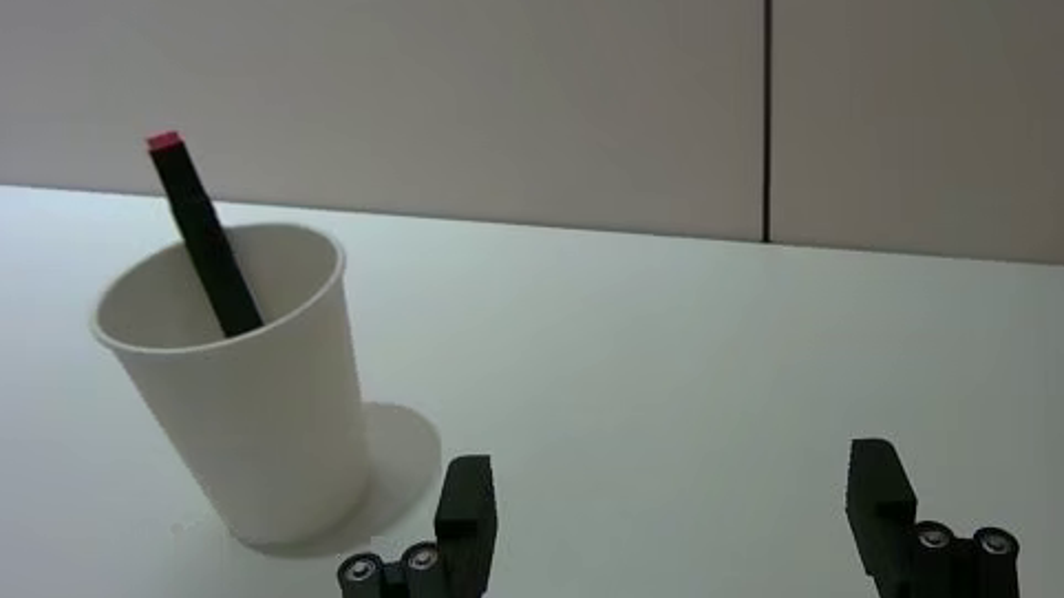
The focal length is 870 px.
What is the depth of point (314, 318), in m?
0.316
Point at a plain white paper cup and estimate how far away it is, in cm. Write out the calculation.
Pixel: (259, 407)
Edges: (171, 438), (347, 316)
Apparent size = √((347 - 171)² + (438 - 316)²) = 214 px
True size ≈ 7.7 cm
Distance = focal length × true size / apparent size = 870 × 7.7 / 214 = 31.3 cm
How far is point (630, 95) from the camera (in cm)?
51.5
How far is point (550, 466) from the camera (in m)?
0.395
